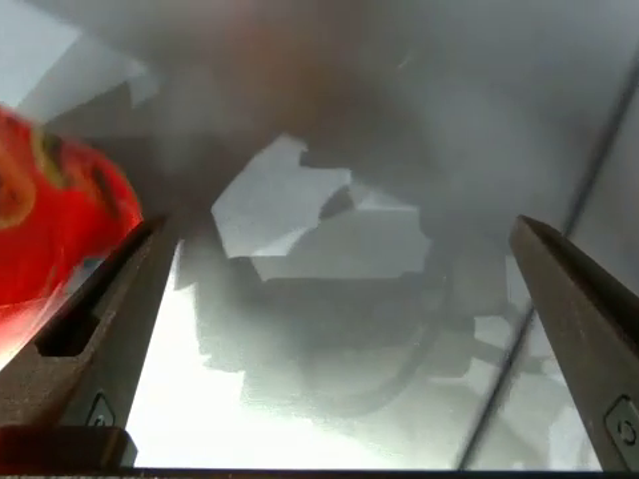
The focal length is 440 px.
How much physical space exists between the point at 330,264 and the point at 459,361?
5.7 centimetres

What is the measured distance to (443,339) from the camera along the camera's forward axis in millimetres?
154

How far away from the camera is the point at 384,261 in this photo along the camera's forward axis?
0.156 metres

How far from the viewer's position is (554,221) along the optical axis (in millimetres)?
162

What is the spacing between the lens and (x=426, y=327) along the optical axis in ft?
0.505

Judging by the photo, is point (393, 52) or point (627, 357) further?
point (393, 52)

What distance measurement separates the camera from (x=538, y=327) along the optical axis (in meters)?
0.157

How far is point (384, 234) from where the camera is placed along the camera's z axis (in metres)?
0.157

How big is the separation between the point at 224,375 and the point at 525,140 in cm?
14.0

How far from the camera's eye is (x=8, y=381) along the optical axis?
69 mm

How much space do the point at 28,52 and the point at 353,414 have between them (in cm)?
17.4

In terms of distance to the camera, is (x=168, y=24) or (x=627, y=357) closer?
(x=627, y=357)

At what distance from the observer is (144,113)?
15.5cm

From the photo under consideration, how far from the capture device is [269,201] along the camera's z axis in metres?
0.155

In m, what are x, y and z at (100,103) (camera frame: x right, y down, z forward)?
(-0.079, -0.049, 0.155)

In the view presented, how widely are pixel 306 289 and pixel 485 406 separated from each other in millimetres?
75

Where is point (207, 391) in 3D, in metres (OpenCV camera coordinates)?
(-0.038, 0.051, 0.146)

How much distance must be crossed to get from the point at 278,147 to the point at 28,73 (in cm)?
9.4

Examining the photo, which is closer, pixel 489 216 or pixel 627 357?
pixel 627 357

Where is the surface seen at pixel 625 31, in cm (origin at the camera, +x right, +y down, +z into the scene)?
(12.2, -8.3, 17.2)

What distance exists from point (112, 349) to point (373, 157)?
0.361 ft
